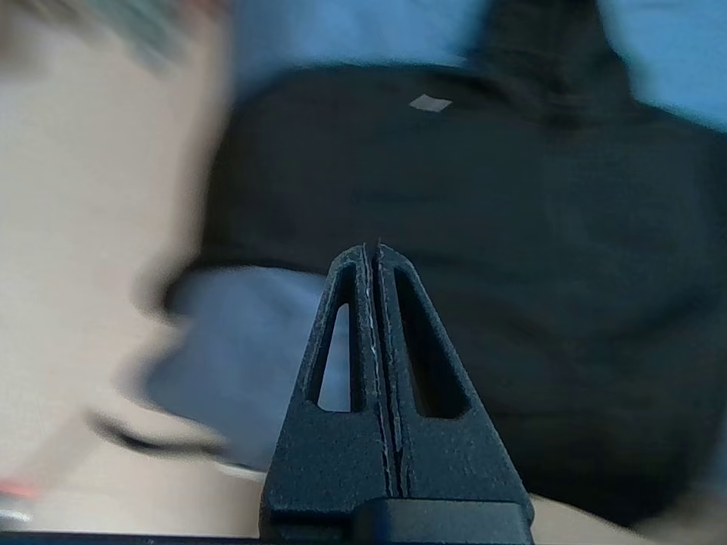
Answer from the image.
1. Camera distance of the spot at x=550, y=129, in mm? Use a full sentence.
In camera coordinates, the spot at x=550, y=129 has a depth of 591 millimetres.
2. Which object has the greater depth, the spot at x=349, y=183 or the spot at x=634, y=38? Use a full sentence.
Of the two, the spot at x=349, y=183 and the spot at x=634, y=38, the farther is the spot at x=634, y=38.
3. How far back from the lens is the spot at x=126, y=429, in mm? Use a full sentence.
Looking through the camera, the spot at x=126, y=429 is about 888 millimetres away.
